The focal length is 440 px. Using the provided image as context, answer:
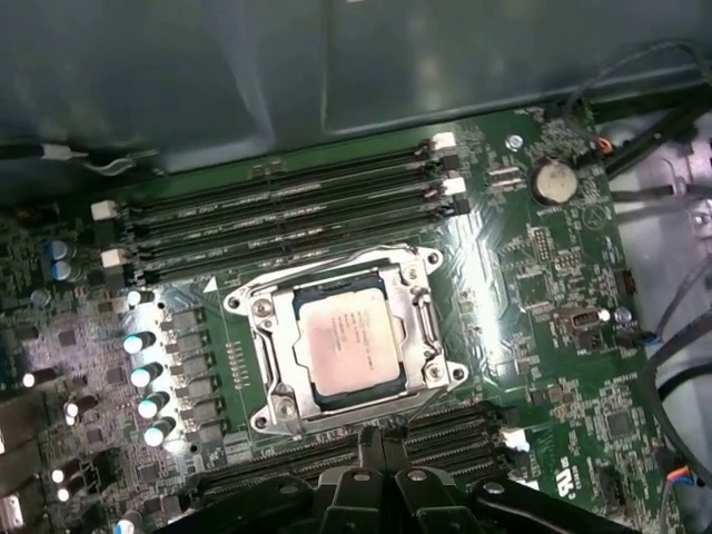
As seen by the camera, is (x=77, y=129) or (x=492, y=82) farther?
(x=492, y=82)

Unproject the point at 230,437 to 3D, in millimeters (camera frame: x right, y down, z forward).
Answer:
(-57, 76, 201)

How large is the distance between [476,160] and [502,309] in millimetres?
74

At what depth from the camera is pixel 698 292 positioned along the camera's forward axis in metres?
0.24

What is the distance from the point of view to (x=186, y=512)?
0.618 ft

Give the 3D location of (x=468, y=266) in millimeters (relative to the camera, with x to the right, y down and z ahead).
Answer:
(55, -3, 213)

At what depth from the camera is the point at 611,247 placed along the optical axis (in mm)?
220

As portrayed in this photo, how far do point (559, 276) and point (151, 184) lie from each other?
7.83 inches

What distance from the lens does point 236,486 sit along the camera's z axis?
0.20 meters

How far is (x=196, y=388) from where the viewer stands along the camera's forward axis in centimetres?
19.4

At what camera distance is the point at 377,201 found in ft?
0.68

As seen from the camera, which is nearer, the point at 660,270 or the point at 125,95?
the point at 125,95

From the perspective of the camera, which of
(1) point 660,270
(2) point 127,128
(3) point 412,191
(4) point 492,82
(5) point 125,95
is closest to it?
(5) point 125,95

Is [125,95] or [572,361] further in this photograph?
[572,361]

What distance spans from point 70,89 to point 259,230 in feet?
0.31

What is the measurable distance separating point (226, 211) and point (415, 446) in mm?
138

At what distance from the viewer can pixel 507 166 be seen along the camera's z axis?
0.22m

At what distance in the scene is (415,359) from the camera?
7.96 inches

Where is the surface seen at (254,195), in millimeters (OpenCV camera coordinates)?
(-46, -36, 204)

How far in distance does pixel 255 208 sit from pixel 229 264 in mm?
28

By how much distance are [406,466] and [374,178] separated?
0.429 ft

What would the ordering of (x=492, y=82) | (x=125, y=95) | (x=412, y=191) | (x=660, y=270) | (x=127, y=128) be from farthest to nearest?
(x=660, y=270), (x=412, y=191), (x=492, y=82), (x=127, y=128), (x=125, y=95)

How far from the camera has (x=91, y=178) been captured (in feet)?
0.61
